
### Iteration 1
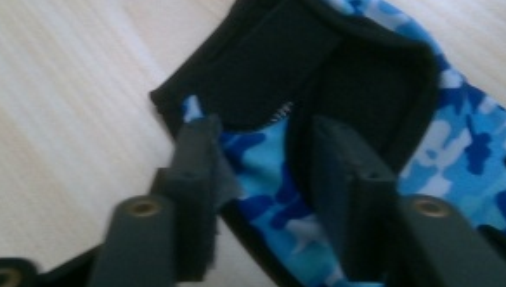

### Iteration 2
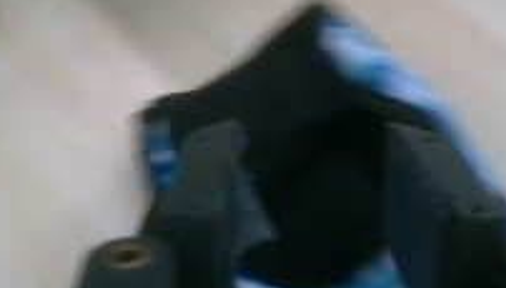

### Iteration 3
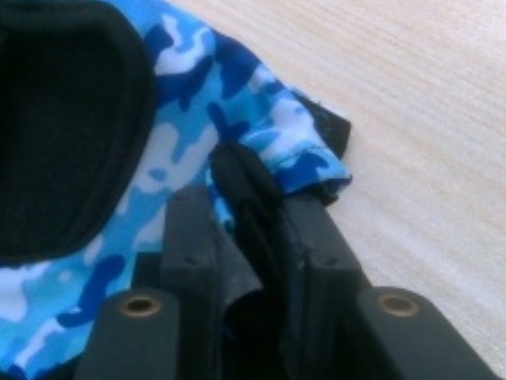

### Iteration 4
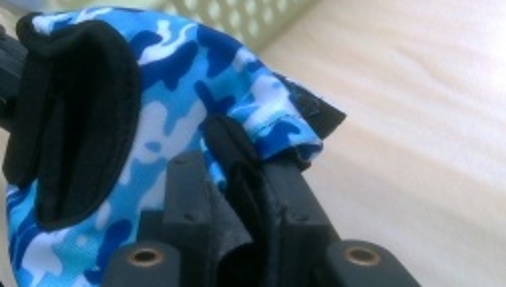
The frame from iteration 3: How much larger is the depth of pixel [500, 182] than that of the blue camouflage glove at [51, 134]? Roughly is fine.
~4 centimeters
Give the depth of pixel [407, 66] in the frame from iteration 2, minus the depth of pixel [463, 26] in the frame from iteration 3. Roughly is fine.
5 centimeters
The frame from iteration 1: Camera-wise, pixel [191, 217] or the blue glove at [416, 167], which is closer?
Pixel [191, 217]
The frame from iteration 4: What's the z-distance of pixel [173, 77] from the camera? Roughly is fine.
~9 centimeters
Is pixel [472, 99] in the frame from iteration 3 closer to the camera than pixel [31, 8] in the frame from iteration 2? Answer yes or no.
Yes
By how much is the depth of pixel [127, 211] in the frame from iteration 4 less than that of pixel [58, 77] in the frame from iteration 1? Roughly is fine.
3 centimeters
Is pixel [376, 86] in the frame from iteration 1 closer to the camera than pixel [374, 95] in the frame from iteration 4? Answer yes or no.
Yes
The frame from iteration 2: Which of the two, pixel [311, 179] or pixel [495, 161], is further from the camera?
Pixel [495, 161]
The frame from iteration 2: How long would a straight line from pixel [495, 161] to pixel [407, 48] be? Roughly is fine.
~5 centimeters
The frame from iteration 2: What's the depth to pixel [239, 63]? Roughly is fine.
~16 centimeters
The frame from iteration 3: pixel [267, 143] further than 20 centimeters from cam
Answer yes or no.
No
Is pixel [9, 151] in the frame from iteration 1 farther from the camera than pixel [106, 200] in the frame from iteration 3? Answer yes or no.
Yes
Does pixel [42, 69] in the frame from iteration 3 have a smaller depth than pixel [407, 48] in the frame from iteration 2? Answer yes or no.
Yes
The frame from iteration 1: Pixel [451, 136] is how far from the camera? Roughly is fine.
~10 centimeters
